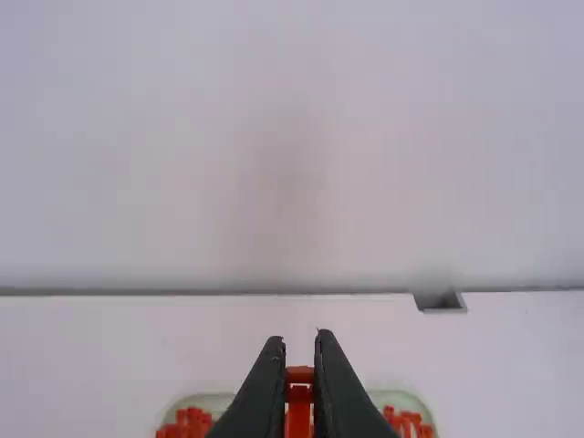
How far away from the viewer does point x=431, y=380 sit?
Around 39 cm
Quick one: depth of point x=427, y=282?
Around 49 cm
Which is closer to where the photo was taken from, point x=276, y=83 or point x=447, y=350?
Point x=276, y=83
Tell me if point x=547, y=117 is nearer to the camera than 26 cm.
No
Need depth of point x=522, y=180 from the camera.
Around 38 cm
Depth to point x=165, y=333, please.
Around 41 cm
In the actual world, point x=447, y=350 is how far from point x=276, y=83?
Around 35 cm
